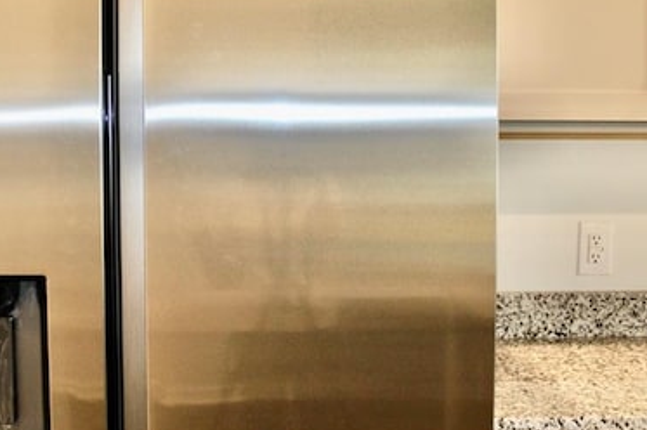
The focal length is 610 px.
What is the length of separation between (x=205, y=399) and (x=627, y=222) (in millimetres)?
1240

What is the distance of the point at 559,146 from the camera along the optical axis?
5.20ft

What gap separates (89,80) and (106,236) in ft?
0.67

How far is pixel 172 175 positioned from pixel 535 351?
3.42 feet

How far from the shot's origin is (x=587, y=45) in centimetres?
130

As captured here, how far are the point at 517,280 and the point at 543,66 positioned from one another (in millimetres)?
557

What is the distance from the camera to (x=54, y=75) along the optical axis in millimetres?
748

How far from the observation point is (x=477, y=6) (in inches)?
30.7

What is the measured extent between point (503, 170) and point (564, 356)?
459 mm

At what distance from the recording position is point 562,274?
160 centimetres

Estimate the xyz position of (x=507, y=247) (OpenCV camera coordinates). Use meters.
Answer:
(0.46, 0.08, 1.59)

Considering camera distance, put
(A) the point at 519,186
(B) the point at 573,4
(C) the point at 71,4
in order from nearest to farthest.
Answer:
(C) the point at 71,4
(B) the point at 573,4
(A) the point at 519,186

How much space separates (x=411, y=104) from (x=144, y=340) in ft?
1.54

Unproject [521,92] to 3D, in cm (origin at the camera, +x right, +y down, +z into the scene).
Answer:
(41, -26, 129)

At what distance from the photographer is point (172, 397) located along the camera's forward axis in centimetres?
80

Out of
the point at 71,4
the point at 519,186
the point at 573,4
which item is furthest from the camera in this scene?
the point at 519,186

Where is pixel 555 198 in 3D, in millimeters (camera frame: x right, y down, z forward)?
(580, -44, 1593)

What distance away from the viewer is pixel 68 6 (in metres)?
0.75

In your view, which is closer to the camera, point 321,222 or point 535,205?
point 321,222

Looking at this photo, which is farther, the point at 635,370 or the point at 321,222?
the point at 635,370

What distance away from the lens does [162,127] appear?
765 millimetres

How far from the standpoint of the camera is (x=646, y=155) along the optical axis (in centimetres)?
160

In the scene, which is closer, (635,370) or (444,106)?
(444,106)
